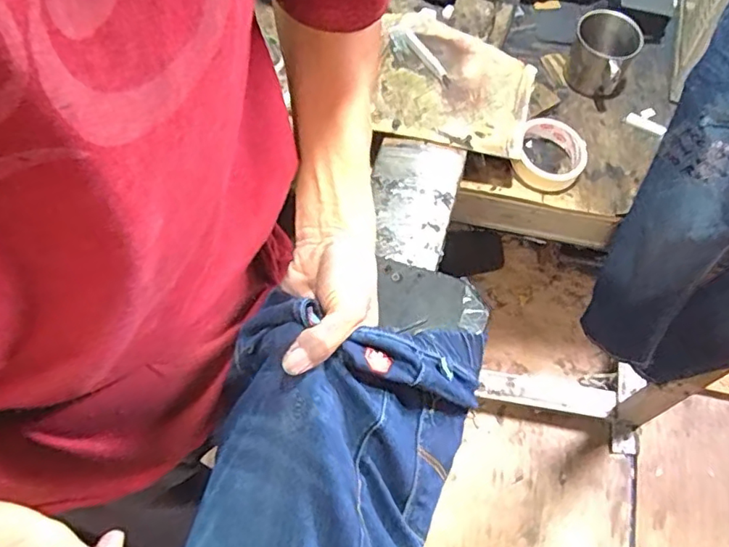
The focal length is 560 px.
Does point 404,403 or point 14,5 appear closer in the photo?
point 14,5

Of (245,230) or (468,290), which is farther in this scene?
(468,290)

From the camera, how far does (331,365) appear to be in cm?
40.4

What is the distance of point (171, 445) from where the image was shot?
434 millimetres

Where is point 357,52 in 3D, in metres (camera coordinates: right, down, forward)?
(-0.002, -0.167, 0.438)

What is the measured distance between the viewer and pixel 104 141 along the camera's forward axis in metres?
0.251

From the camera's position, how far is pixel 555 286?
150.0cm

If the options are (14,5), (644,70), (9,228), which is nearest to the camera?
(14,5)

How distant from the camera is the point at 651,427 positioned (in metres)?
1.304

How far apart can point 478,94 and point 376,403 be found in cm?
42.6

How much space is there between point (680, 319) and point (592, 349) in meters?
0.738

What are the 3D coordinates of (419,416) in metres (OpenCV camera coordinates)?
(0.046, 0.116, 0.441)

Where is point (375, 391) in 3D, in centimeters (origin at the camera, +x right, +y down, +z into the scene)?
(1.0, 8.9, 41.3)

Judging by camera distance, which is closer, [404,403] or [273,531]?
[273,531]

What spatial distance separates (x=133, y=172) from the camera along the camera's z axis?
27.0 centimetres

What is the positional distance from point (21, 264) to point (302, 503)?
0.731 feet

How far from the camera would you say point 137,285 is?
0.309 meters

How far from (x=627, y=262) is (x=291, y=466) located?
479 mm

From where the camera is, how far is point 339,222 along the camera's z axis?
1.461 ft

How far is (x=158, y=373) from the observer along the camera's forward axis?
39.5 cm

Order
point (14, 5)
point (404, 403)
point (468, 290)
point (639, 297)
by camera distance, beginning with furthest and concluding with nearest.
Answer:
point (639, 297) → point (468, 290) → point (404, 403) → point (14, 5)

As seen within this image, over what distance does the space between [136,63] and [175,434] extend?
281 millimetres

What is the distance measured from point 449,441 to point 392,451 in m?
0.071
